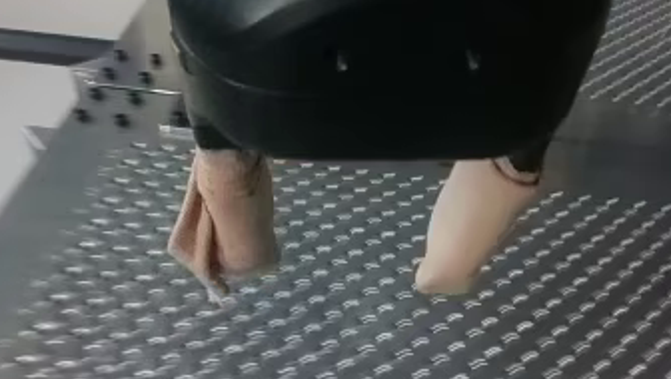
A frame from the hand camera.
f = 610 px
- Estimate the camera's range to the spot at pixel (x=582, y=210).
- 42.8 centimeters
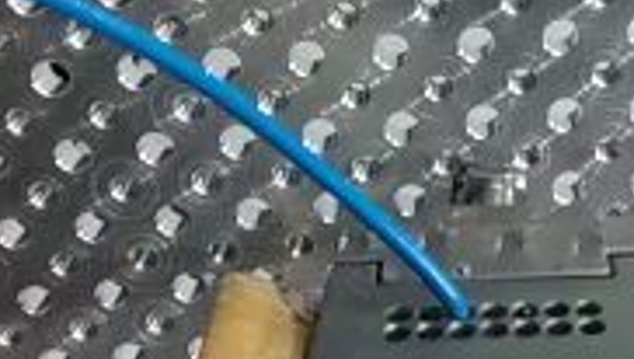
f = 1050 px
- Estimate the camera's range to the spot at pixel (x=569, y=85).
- 24.1 centimeters
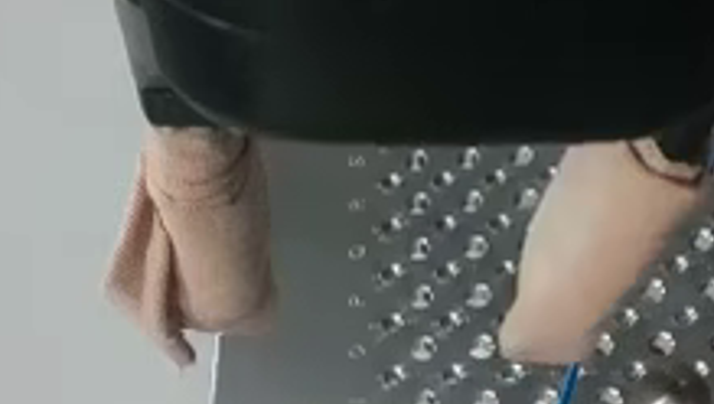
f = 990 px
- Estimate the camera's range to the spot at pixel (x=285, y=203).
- 37.8 centimeters
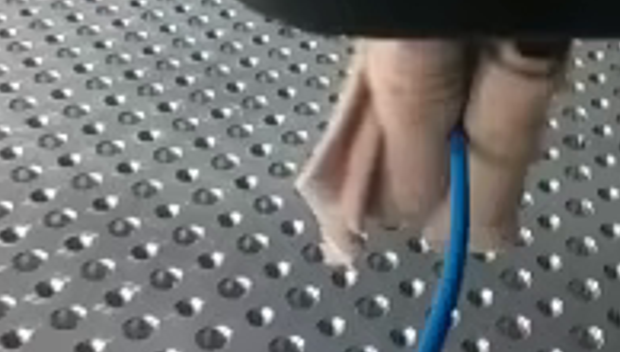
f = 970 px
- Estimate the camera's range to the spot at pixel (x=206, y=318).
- 27.3 centimeters
